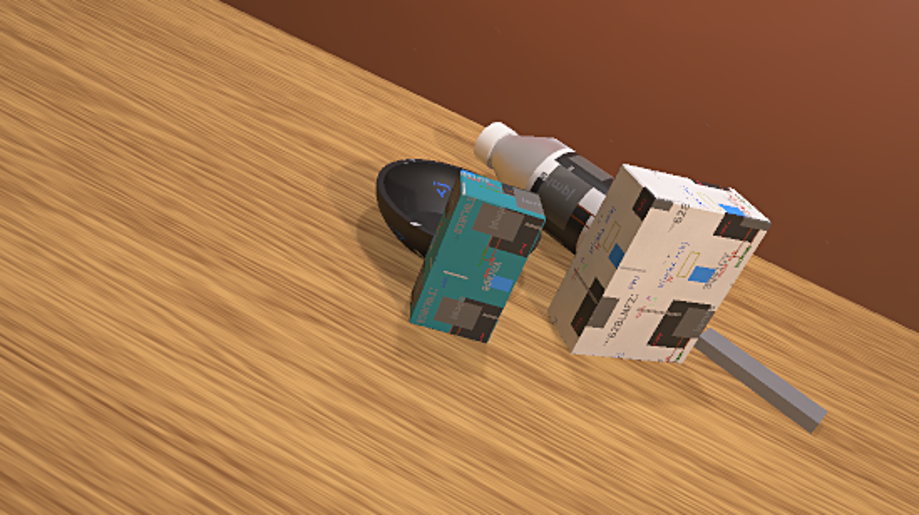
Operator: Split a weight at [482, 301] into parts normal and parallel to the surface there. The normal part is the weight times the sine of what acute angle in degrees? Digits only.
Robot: 0
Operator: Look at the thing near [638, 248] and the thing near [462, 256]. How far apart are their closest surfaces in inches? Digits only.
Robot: 1.6
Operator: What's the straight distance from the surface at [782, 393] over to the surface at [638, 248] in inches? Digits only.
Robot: 5.1
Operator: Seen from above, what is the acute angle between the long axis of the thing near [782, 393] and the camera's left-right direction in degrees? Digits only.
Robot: 43
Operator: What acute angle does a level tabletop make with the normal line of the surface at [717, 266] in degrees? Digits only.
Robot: 0
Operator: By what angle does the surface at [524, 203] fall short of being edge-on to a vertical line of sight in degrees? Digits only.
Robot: 89
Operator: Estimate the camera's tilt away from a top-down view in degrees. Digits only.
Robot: 61
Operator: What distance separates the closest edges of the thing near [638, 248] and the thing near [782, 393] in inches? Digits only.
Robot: 0.8
